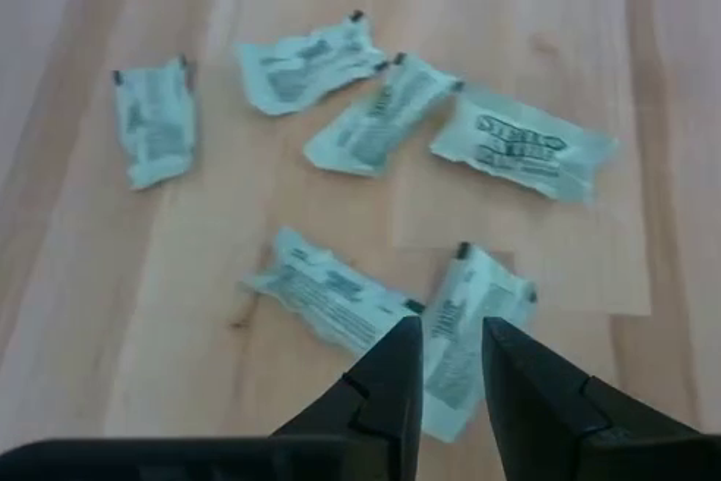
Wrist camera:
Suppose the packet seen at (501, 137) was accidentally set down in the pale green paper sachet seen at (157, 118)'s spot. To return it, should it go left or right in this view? right
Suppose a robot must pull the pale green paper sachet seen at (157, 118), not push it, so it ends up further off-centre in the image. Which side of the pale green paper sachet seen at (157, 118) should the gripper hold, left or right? left
